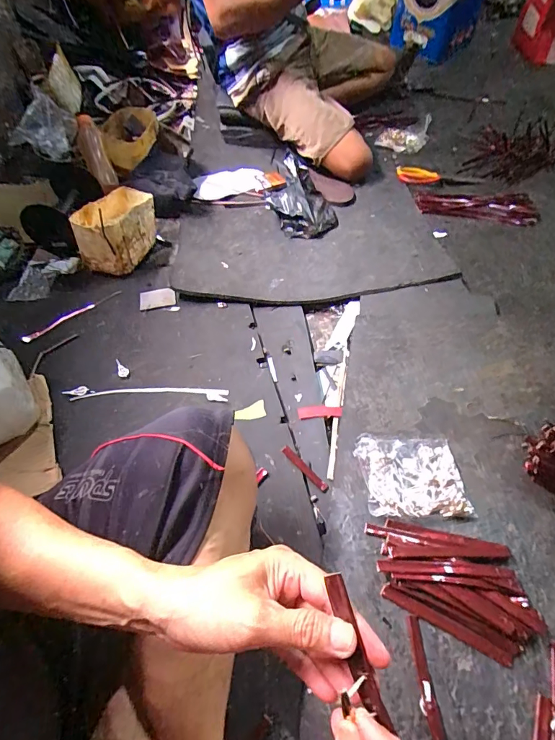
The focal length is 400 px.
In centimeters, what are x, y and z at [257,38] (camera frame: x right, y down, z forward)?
(-5.2, -87.1, 106.1)

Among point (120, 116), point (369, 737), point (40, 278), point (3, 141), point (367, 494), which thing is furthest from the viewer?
point (120, 116)

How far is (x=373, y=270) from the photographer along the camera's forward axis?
0.86 m

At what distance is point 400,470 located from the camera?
22.46 inches

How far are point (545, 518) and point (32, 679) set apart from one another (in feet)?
2.02

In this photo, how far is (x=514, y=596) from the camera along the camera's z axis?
46.0 cm

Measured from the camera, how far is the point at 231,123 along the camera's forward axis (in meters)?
1.24

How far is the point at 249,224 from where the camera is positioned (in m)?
1.04

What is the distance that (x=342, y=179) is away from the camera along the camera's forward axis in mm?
1160

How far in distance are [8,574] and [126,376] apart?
0.43m

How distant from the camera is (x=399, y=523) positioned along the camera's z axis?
0.53 meters

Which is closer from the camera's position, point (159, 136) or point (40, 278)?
point (40, 278)

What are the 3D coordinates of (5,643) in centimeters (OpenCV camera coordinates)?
(-26.4, 26.6, 39.2)

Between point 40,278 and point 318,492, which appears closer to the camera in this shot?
point 318,492

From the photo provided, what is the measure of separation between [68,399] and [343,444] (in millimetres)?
454

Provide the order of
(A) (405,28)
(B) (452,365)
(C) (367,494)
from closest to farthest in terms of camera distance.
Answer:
(C) (367,494)
(B) (452,365)
(A) (405,28)

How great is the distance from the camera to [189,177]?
3.525 ft

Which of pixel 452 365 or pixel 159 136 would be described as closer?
pixel 452 365

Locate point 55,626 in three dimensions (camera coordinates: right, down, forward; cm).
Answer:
(-22.6, 26.1, 41.1)

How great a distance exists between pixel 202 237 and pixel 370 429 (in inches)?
25.82

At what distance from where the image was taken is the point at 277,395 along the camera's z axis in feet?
2.21

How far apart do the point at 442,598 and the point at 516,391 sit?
1.160 feet

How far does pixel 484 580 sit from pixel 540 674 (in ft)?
0.32
